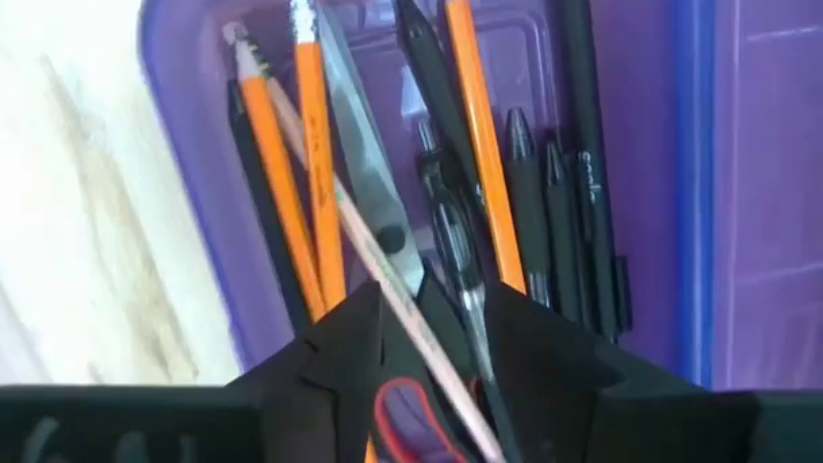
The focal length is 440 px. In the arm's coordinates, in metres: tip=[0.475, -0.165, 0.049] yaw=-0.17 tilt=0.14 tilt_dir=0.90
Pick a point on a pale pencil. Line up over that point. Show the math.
Pale pencil: at (358, 232)
Where the gripper would land: (414, 243)
Gap right in the picture ≈ -0.019 m
Gap up in the picture ≈ 0.006 m
Picture right, in the arm's axes = (cos(yaw), sin(yaw)) = (cos(-0.17), sin(-0.17)) = (0.986, -0.169)
Picture up, in the arm's axes = (-sin(yaw), cos(yaw)) = (0.169, 0.986)
Move = gap right * picture right + gap up * picture up = -0.019 * (0.986, -0.169) + 0.006 * (0.169, 0.986) = (-0.018, 0.009) m
Goal = tip + move = (0.475, -0.165) + (-0.018, 0.009) = (0.457, -0.156) m
Length of the move = sqrt((-0.018)^2 + 0.009^2) = 0.02012 m
Lined up to begin with (within 0.02 m)? 0.02012 >= 0.02, so no
